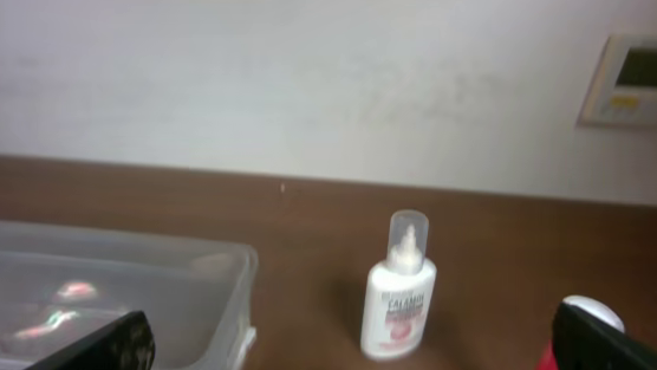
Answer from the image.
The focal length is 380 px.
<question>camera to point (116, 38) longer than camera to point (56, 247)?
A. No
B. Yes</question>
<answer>B. Yes</answer>
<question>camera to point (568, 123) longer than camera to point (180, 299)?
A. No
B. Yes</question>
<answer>B. Yes</answer>
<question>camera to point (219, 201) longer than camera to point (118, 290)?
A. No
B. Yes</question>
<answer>B. Yes</answer>
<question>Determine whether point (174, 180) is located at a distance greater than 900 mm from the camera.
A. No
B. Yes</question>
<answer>A. No</answer>
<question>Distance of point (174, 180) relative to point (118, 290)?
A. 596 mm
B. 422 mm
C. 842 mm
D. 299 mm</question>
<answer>D. 299 mm</answer>
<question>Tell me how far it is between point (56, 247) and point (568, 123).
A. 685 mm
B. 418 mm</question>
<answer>A. 685 mm</answer>
